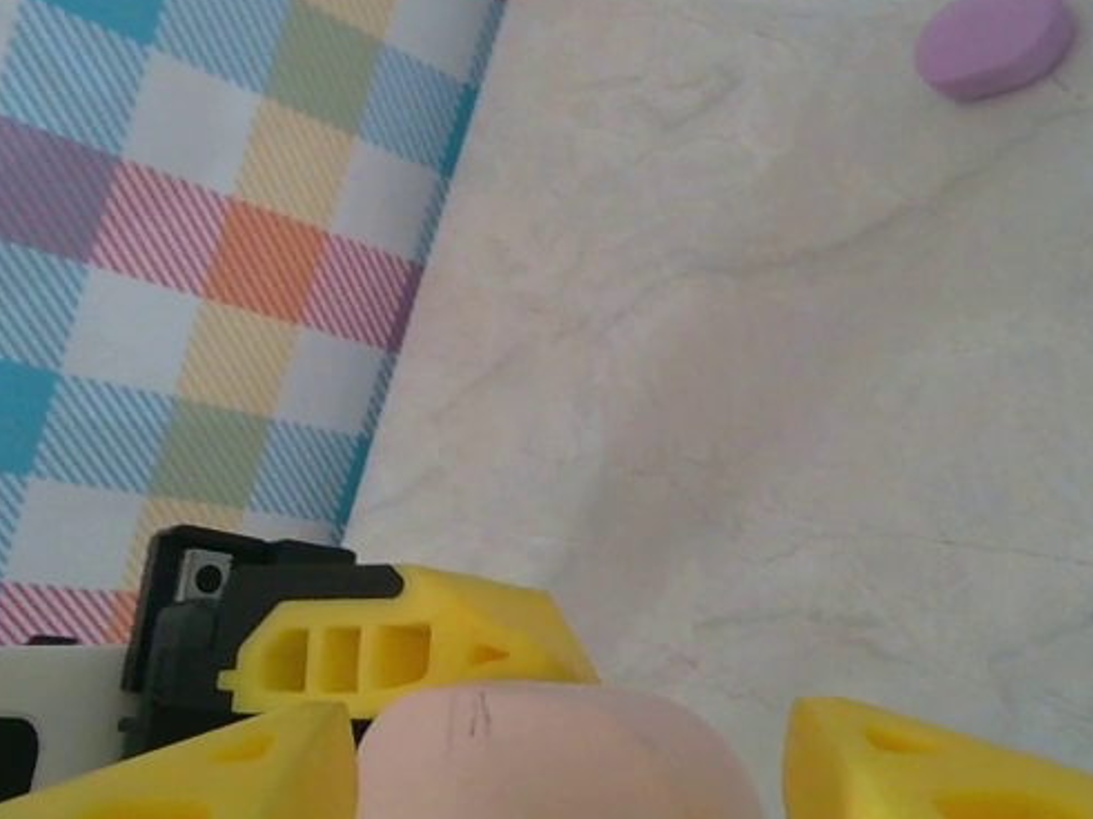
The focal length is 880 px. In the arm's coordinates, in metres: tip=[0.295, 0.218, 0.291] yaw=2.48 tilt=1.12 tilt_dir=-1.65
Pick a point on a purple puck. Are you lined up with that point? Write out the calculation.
Purple puck: at (993, 36)
Where the gripper would land if it went straight down: (651, 746)
Error right in the image ≈ -0.011 m (as if seen from straight overhead; perspective puts the point's pixel right of the landing spot)
Error up in the image ≈ 0.276 m
Image right, in the arm's axes = (cos(yaw), sin(yaw)) = (cos(2.48), sin(2.48)) = (-0.789, 0.614)
Image up, in the arm's axes = (-sin(yaw), cos(yaw)) = (-0.614, -0.789)
Move = error right * image right + error up * image up = -0.011 * (-0.789, 0.614) + 0.276 * (-0.614, -0.789) = (-0.161, -0.225) m
New position = tip + move = (0.295, 0.218) + (-0.161, -0.225) = (0.134, -0.007) m
Length of the move = sqrt((-0.161)^2 + (-0.225)^2) = 0.277 m
Lined up (within 0.02 m)? 0.277 >= 0.02, so no
